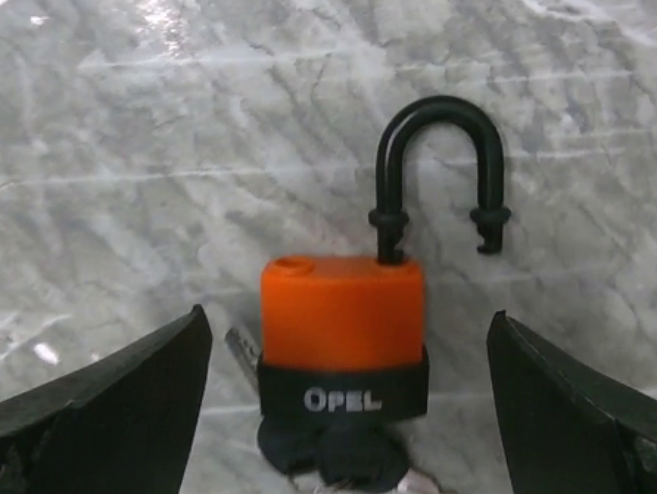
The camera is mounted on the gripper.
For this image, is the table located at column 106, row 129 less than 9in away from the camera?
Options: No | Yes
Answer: Yes
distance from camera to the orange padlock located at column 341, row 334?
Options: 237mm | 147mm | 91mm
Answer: 147mm
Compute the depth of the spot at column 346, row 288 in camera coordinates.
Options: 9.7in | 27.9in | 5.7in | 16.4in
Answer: 5.7in
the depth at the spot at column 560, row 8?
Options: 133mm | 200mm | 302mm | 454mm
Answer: 133mm
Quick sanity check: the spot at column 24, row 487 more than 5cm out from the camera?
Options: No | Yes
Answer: Yes
